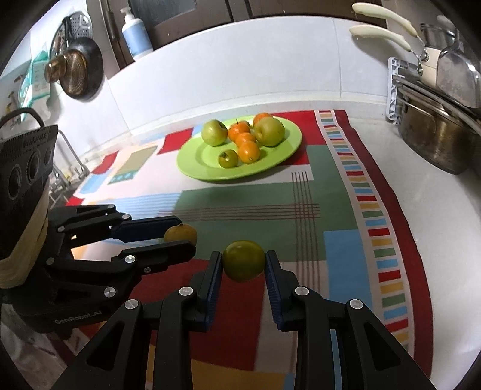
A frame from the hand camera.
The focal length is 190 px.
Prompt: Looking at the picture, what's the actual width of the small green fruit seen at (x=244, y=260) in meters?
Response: That'd be about 0.027 m.

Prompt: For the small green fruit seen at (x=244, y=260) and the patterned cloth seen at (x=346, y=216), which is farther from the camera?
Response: The farther one is the patterned cloth.

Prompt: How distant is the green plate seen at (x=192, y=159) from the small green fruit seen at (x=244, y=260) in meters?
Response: Approximately 0.245 m.

